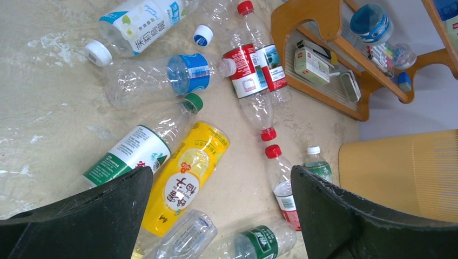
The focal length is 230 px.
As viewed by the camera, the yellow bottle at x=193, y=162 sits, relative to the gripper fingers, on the left.
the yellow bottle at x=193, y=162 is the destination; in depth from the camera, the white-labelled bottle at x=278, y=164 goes closer
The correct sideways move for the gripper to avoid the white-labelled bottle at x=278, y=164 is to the left.
